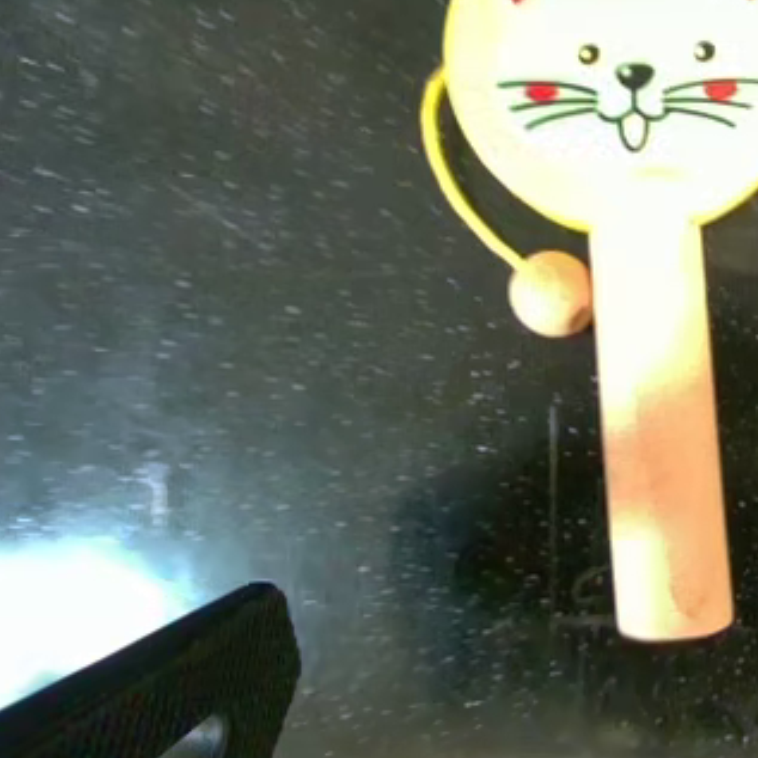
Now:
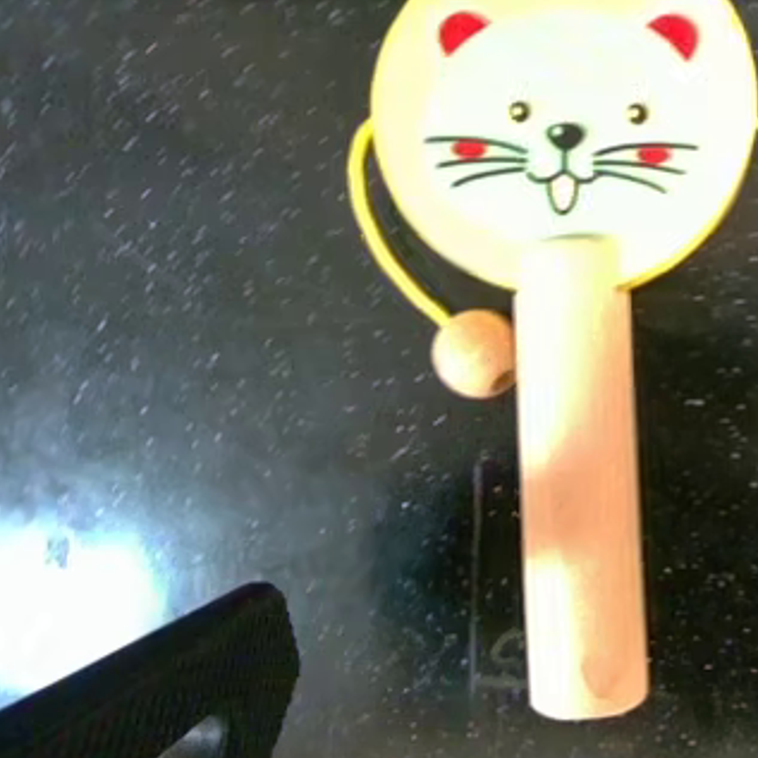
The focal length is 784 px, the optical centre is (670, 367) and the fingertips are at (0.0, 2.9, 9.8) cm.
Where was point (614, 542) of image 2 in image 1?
[696, 473]
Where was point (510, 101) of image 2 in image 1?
[579, 45]
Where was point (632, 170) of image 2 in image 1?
[701, 106]
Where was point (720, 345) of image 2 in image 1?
out of view
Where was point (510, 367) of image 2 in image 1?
[587, 304]
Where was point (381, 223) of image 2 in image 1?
[454, 171]
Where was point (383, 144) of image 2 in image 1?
[456, 92]
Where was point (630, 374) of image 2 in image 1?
[704, 309]
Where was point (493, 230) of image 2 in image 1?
[567, 170]
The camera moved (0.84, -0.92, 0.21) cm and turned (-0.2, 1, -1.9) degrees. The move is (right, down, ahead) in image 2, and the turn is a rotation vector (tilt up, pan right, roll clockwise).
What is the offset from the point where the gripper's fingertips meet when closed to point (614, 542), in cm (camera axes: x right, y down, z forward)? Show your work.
Match in image 1: (696, 473)
Lens distortion: small
With the camera's turn undone = (696, 473) rotated by (0.2, -1, 1.9) degrees = (679, 471)
Disparity in y = 471 − 542 = -71 px
Pixels from centre = 471 − 367 = 104 px
Depth = (focal length × move down − pixels from centre × move ahead) ÷ disparity = (784 × (-0.92) − 104 × 0.21) ÷ (-71) = (-721.28 − 21.84) ÷ (-71) = -743.12 ÷ (-71) = 10.5 cm
Right of the camera = (x − centre x) × depth ÷ focal length = (614 − 670) × 10.5 ÷ 784 = -0.8 cm
Down from the camera = (y − centre y) × depth ÷ focal length = (542 − 367) × 10.5 ÷ 784 = 2.3 cm
From the fingertips = (right, down, depth) − fingertips = (-0.8, 2.3, 10.5) − (0.0, 2.9, 9.8) = (-0.8, -0.6, 0.7) cm
Would closing now pinch that exact spot? maybe
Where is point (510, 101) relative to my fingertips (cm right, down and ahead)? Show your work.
Match in image 1: (579, 45)
Lens distortion: small
With the camera's turn undone = (579, 45) rotated by (0.2, -1, 1.9) degrees = (576, 38)
Disparity in x = 576 − 510 = 66 px
Pixels from centre = 576 − 670 = -94 px
Depth = (focal length × move right − pixels from centre × move ahead) ÷ disparity = (784 × 0.84 − (-94) × 0.21) ÷ 66 = (658.56 − (-19.74)) ÷ 66 = 678.3 ÷ 66 = 10.3 cm
Right of the camera = (x − centre x) × depth ÷ focal length = (510 − 670) × 10.3 ÷ 784 = -2.1 cm
Down from the camera = (y − centre y) × depth ÷ focal length = (101 − 367) × 10.3 ÷ 784 = -3.5 cm
From the fingertips = (right, down, depth) − fingertips = (-2.1, -3.5, 10.3) − (0.0, 2.9, 9.8) = (-2.1, -6.4, 0.5) cm
Would closing now pinch that exact spot? no
